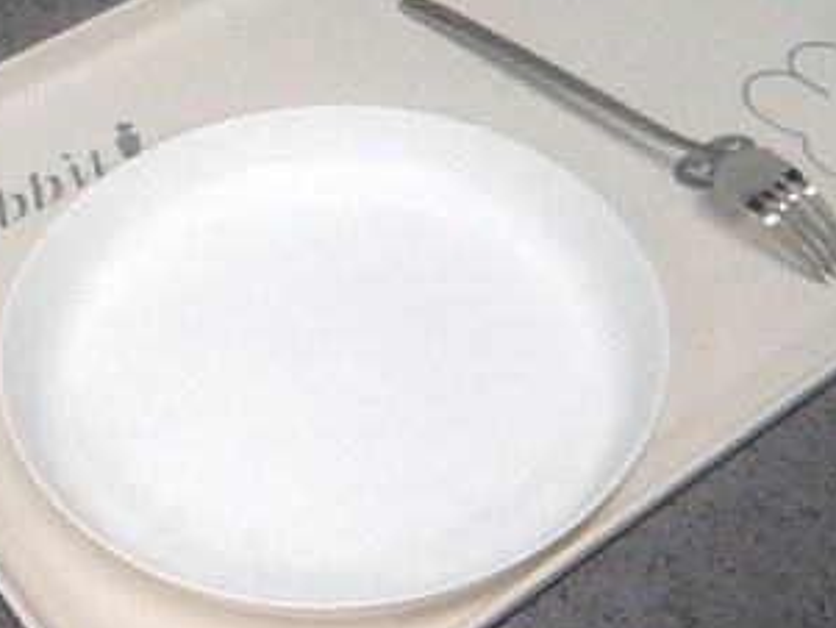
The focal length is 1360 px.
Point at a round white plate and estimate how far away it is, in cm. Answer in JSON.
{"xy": [334, 354], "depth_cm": 39.2}
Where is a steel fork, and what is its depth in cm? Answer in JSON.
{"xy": [748, 179], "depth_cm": 42.0}
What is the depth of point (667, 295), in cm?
40.0
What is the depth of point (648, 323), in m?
0.375
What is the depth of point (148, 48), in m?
0.486
